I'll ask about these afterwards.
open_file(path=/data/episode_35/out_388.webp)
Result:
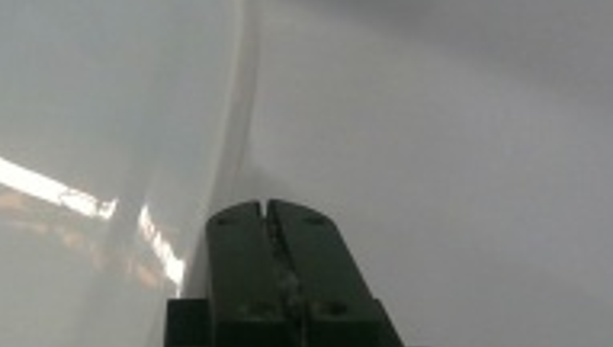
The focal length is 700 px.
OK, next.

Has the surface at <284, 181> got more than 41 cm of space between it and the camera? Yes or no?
no
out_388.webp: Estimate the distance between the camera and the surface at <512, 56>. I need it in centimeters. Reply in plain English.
Close to 19.7 cm.
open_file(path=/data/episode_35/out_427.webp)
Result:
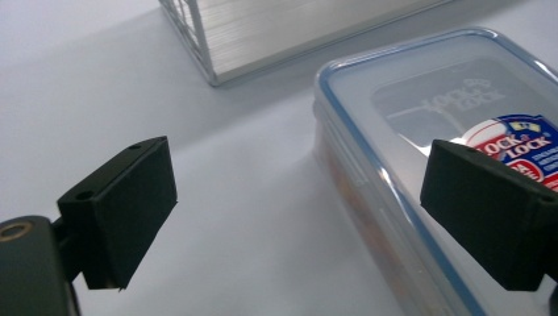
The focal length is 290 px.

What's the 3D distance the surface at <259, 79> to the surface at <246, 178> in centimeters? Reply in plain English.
Close to 9.8 cm.
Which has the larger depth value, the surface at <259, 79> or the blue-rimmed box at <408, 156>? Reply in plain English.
The surface at <259, 79> is further.
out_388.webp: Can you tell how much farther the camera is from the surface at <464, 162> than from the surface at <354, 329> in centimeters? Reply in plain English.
10.3 cm farther.
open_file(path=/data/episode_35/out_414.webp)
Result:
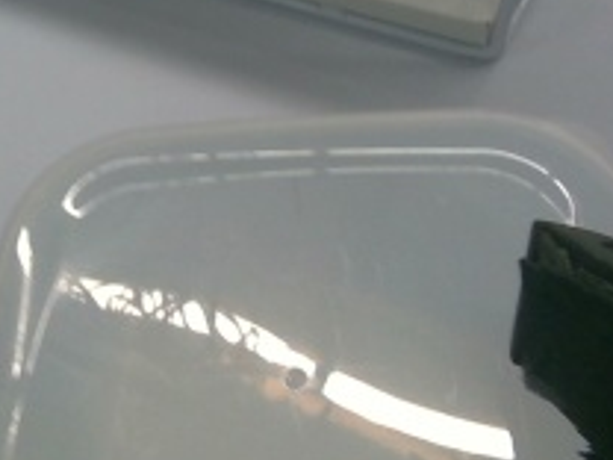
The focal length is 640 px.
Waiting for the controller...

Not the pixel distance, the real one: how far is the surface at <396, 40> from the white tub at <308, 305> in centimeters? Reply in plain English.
roughly 10.8 cm
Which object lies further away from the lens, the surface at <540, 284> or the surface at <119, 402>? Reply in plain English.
My answer is the surface at <119, 402>.
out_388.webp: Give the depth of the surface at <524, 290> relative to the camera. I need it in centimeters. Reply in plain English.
Its depth is about 16.5 cm.
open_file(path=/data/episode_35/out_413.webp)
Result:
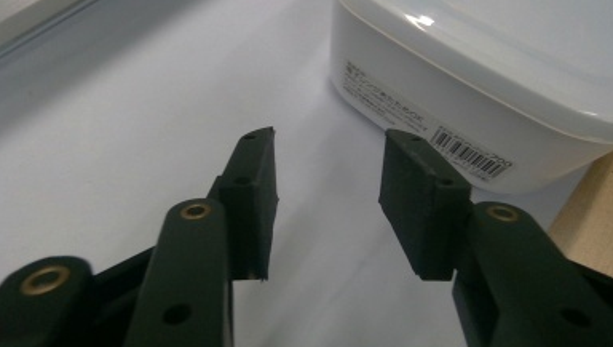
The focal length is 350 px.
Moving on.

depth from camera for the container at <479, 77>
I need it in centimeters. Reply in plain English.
Somewhere near 9.5 cm.
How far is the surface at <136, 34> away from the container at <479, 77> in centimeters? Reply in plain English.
~16.6 cm
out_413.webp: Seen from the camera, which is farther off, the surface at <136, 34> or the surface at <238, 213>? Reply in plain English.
The surface at <136, 34> is deeper.
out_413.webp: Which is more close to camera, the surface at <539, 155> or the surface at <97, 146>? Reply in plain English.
The surface at <539, 155> is closer to the camera.
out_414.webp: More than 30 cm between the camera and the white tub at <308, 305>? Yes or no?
no
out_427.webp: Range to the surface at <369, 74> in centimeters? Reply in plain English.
The surface at <369, 74> sits about 15.3 cm away.
